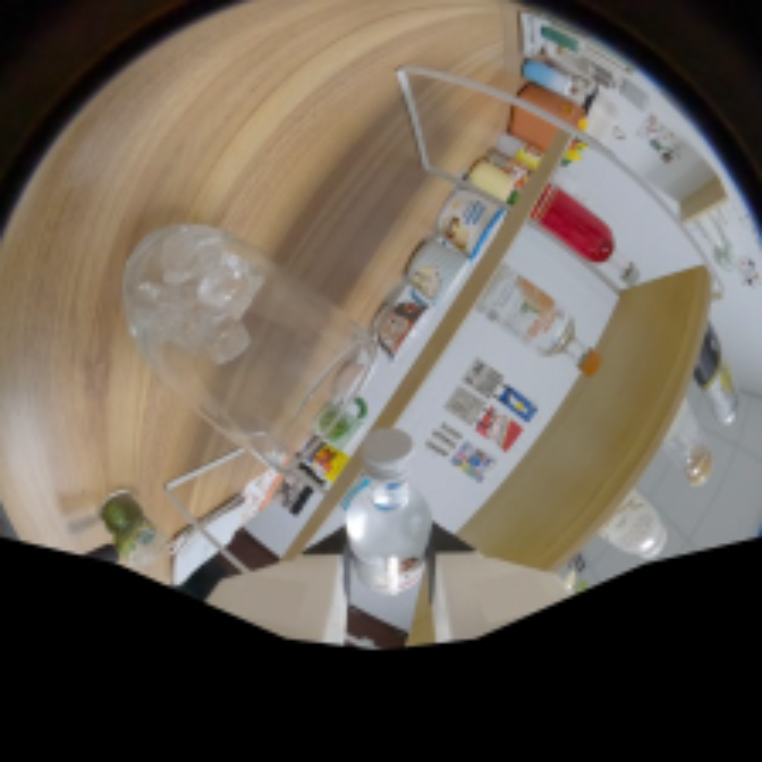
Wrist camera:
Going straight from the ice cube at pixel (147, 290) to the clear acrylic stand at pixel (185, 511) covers twenty-five centimetres.
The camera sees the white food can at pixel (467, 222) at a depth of forty-nine centimetres.
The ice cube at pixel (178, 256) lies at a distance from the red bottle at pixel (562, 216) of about twenty-three centimetres.
